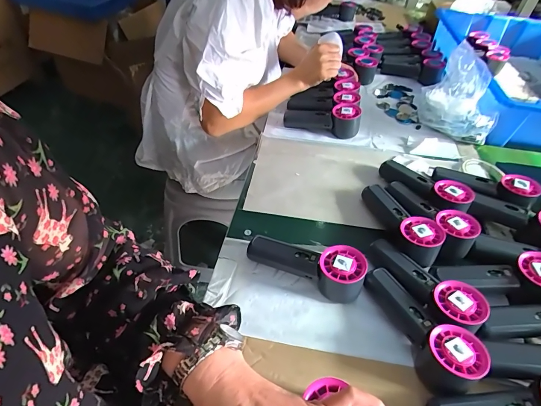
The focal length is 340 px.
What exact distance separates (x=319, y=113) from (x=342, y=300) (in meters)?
0.419

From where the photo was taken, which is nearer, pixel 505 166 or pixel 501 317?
pixel 501 317

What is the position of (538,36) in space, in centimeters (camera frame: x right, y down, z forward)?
(87.1, -53.9, 109.0)

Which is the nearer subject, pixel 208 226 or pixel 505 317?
pixel 505 317

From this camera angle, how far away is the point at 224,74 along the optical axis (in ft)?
2.088

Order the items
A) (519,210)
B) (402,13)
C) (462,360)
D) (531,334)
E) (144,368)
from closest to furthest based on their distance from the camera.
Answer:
(144,368)
(462,360)
(531,334)
(519,210)
(402,13)

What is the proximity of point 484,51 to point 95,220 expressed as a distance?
117.5cm

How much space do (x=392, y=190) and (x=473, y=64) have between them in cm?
34.8

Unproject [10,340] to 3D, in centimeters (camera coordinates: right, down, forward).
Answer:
(-13.2, 7.0, 17.0)

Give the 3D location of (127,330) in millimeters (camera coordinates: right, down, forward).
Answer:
(-128, 114, 300)

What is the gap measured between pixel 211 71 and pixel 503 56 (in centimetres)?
87.2

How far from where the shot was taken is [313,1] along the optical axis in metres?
1.160

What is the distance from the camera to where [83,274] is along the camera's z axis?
0.302 meters

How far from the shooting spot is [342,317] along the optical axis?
16.67 inches

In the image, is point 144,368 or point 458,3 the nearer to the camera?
point 144,368

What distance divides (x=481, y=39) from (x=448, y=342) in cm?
110.7

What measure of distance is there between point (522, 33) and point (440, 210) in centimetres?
97.1

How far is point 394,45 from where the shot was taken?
1.013m

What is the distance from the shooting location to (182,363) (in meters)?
0.268

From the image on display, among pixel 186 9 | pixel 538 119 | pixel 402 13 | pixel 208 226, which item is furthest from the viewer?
pixel 402 13

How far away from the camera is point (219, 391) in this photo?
0.830ft

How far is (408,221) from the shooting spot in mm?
478

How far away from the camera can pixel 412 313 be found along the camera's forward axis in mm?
396
